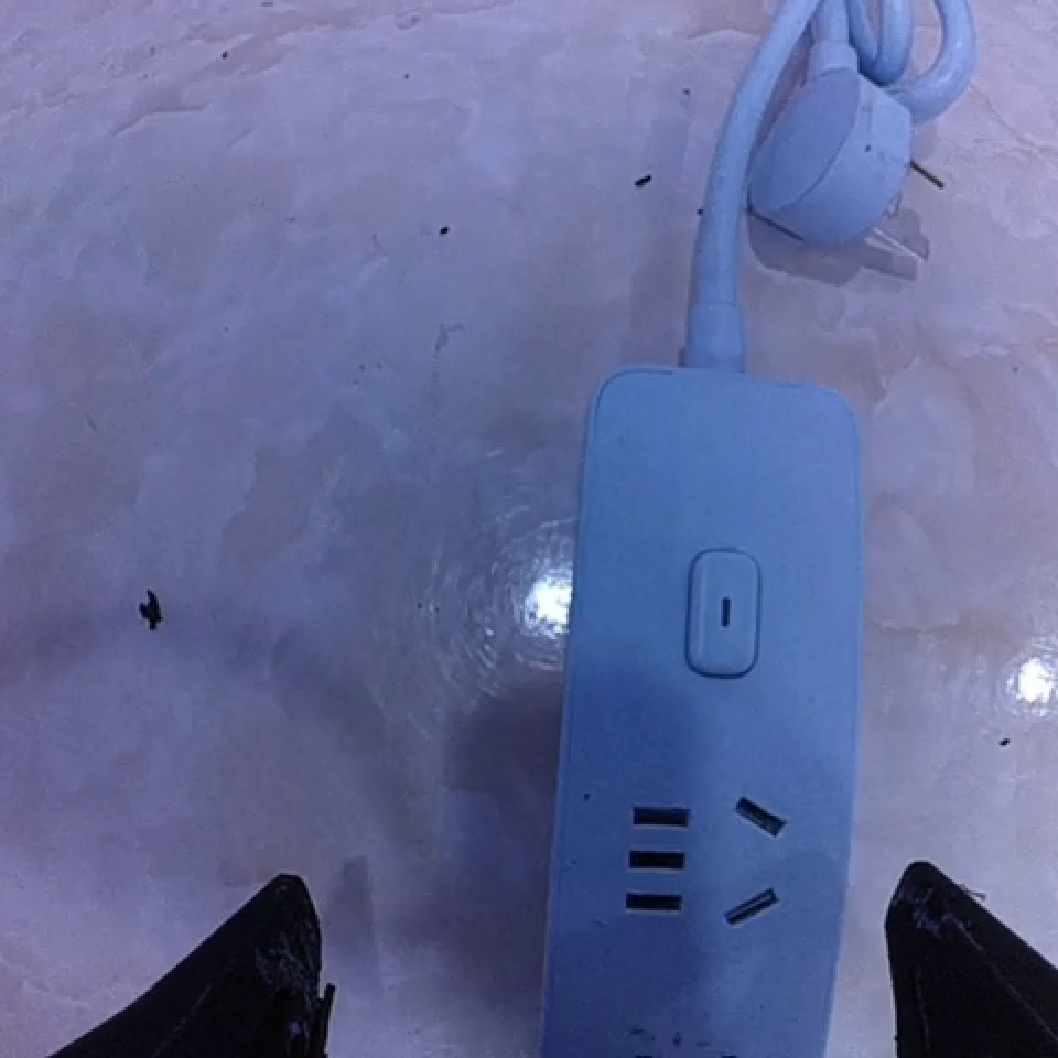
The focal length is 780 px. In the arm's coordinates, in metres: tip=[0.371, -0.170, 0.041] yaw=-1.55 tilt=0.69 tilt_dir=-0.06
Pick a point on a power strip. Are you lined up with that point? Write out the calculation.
Power strip: pixel (706, 783)
Where the gripper would land if it went straight down: (601, 910)
Error right in the image ≈ 0.014 m
Error up in the image ≈ 0.017 m
Image right, in the arm's axes = (cos(yaw), sin(yaw)) = (cos(-1.55), sin(-1.55)) = (0.021, -1.000)
Image up, in the arm's axes = (-sin(yaw), cos(yaw)) = (1.000, 0.021)
Move = error right * image right + error up * image up = 0.014 * (0.021, -1.000) + 0.017 * (1.000, 0.021) = (0.017, -0.014) m
Target = tip + move = (0.371, -0.170) + (0.017, -0.014) = (0.388, -0.184) m
Distance to move = sqrt(0.017^2 + (-0.014)^2) = 0.022 m
Lined up (within 0.02 m)? 0.022 >= 0.02, so no
